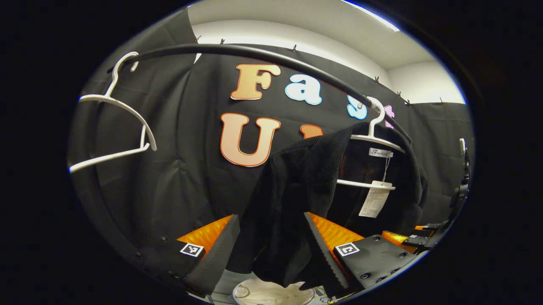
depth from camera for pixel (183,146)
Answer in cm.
around 64.4 cm
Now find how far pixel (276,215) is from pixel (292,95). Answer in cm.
around 70.3 cm
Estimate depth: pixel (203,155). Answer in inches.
around 29.1 in
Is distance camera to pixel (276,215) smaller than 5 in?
no
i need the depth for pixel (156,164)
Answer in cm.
around 49.0 cm
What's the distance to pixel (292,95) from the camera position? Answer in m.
around 0.708 m
